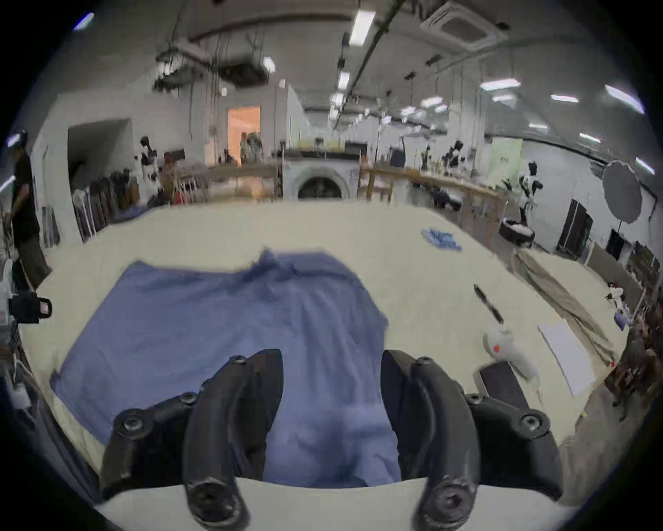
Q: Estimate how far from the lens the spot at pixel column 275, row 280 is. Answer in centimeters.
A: 38.0cm, roughly.
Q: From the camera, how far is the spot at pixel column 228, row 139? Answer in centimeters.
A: Depth: 500.0cm.
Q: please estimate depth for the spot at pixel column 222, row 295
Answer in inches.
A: Roughly 14.1in.
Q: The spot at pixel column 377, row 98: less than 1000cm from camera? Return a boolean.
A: true
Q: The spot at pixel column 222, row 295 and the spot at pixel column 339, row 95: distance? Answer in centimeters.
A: About 870.1cm apart.
